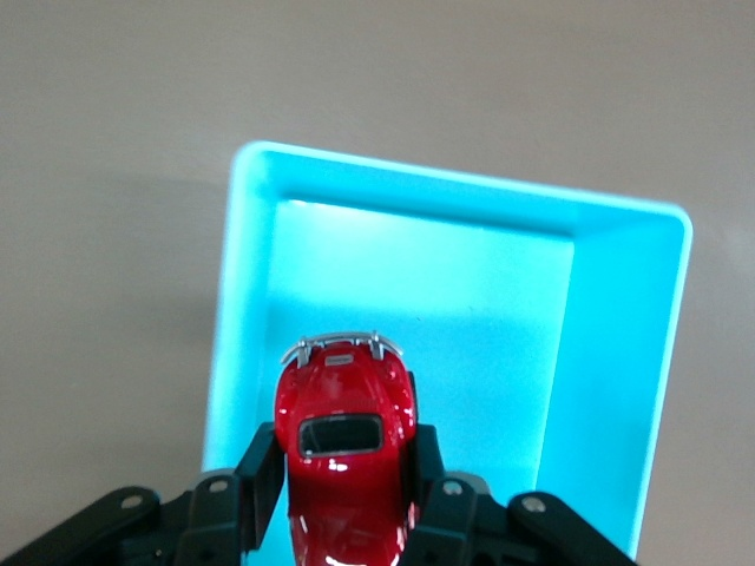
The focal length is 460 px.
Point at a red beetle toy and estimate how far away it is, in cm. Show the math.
Location: (345, 442)
Opposite edges: (282, 449), (408, 449)
Size in pixels = 408 - 282 = 126 px
True size ~ 3.8 cm
Distance = focal length * true size / size in pixels = 460 * 3.8 / 126 = 13.9 cm
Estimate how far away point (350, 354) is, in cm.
15.3
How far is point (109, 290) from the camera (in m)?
0.304
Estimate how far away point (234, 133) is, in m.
0.307
